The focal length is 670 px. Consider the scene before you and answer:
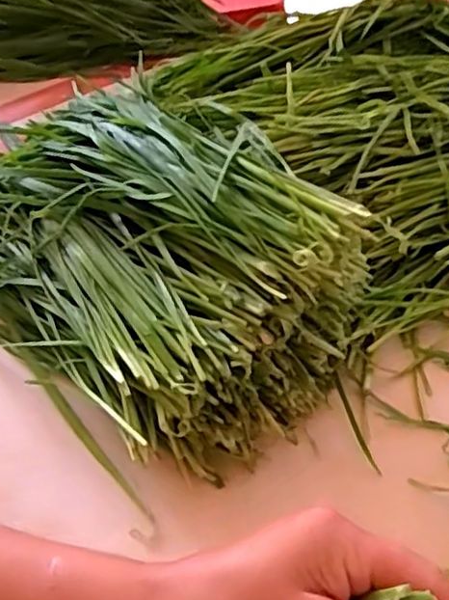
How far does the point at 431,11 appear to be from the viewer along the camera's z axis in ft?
1.925

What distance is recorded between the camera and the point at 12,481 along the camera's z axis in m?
0.376

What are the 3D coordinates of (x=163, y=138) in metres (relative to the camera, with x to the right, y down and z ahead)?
(-0.039, -0.101, 0.425)

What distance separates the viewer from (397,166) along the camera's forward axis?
486mm

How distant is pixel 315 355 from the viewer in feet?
1.277

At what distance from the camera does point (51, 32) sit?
648mm

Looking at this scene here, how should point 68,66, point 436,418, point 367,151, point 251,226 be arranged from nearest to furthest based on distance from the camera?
point 251,226 → point 436,418 → point 367,151 → point 68,66

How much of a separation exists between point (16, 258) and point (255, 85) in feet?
0.769

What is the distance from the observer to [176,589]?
25.1 centimetres

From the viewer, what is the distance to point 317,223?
0.352m

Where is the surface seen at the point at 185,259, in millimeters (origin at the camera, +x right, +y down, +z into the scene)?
(-24, -24, 393)

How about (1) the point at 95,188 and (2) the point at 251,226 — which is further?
(1) the point at 95,188

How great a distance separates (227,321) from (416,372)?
5.86 inches

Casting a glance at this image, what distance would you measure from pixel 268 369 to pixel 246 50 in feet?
1.064

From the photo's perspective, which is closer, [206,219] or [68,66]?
[206,219]

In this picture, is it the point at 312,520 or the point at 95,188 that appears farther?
the point at 95,188

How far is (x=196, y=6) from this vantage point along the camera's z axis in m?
0.717

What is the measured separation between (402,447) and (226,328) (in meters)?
0.132

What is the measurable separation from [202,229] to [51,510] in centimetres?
17.8

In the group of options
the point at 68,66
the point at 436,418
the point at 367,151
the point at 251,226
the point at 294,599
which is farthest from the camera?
the point at 68,66

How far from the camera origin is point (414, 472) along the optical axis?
388 millimetres

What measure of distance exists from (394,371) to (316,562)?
214mm

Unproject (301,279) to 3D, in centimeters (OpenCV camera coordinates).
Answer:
(3.8, -1.0, 33.9)
